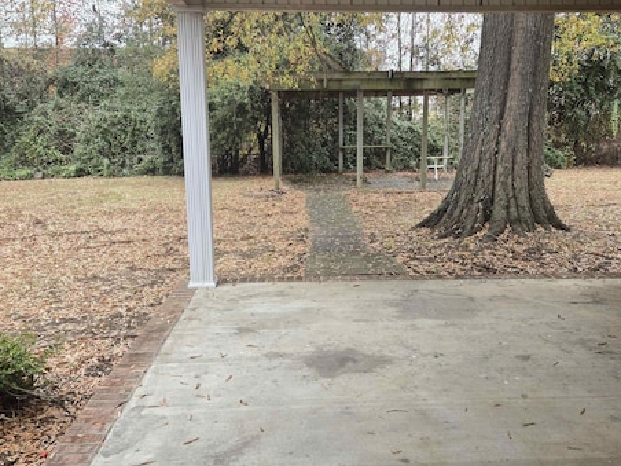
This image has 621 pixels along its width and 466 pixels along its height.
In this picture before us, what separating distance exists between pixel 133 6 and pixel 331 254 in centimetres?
1230

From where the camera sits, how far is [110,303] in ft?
18.3

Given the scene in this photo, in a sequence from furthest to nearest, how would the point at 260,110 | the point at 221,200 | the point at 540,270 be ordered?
the point at 260,110
the point at 221,200
the point at 540,270

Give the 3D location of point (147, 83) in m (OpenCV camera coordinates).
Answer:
(-4.58, -4.21, 16.87)

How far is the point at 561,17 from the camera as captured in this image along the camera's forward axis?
12019 millimetres

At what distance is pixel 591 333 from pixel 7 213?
394 inches

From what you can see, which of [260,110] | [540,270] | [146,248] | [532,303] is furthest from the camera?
[260,110]

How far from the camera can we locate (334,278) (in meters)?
5.97

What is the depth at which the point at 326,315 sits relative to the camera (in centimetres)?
466

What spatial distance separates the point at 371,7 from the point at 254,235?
4235 millimetres

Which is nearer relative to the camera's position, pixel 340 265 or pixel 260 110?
pixel 340 265

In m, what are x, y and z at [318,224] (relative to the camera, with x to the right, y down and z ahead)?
(0.13, -0.13, 9.54)

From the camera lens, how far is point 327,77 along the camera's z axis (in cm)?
1269

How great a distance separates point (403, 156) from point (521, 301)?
13.9 m

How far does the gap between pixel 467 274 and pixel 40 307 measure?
4.25m

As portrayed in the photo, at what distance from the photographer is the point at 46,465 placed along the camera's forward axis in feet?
8.66

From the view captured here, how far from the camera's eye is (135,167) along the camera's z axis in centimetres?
1703

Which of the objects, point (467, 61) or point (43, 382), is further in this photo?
point (467, 61)

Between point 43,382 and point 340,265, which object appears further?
point 340,265

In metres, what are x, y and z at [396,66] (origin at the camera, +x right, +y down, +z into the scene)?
(3.68, -7.08, 25.10)

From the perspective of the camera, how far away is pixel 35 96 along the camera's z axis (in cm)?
1712

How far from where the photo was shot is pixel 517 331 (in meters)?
4.20

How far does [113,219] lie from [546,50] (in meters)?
7.35
